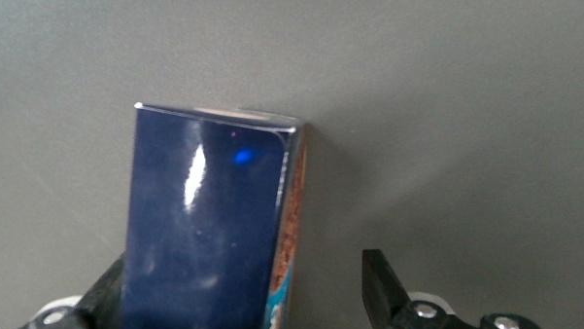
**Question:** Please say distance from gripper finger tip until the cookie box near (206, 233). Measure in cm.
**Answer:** 7.5

